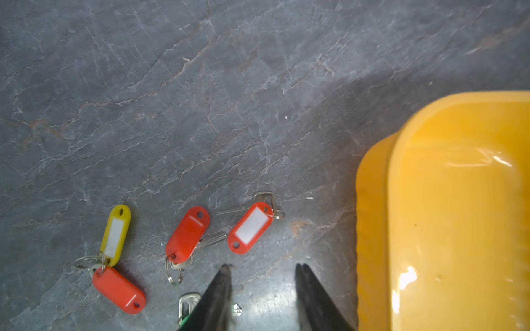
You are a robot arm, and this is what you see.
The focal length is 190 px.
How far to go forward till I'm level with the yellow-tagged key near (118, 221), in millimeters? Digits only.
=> 61
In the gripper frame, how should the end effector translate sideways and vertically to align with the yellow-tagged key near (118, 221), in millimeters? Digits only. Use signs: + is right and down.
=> [-125, 23]
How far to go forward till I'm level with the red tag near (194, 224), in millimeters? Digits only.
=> 61
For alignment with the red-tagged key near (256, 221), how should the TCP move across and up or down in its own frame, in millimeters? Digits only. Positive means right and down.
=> [-6, 24]
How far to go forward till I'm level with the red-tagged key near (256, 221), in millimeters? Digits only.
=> 61
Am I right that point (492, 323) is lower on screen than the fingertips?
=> yes
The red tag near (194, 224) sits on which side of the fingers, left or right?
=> left
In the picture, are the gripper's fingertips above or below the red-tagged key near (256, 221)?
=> below
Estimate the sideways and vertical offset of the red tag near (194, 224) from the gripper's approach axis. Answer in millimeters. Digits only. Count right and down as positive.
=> [-60, 27]
